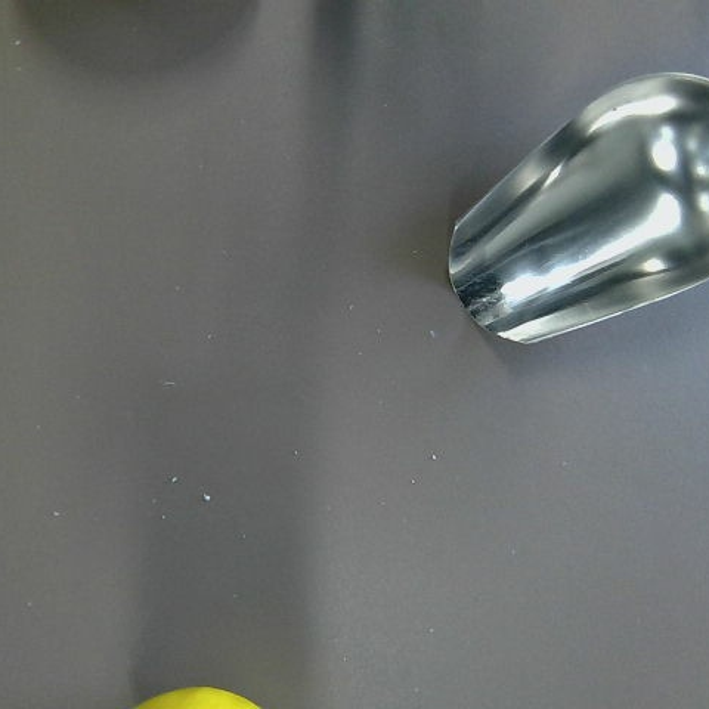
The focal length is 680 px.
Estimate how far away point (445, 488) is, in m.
0.342
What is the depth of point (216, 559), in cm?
34.8
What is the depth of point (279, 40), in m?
0.354
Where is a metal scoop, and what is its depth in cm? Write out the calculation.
Location: (647, 195)
Edge pixels: (593, 102), (672, 293)
Span in pixels = √((672 - 593)² + (293 - 102)²) = 207 px
True span ≈ 9.5 cm
Depth = focal length · true span / span in pixels = 680 · 9.5 / 207 = 31.2 cm
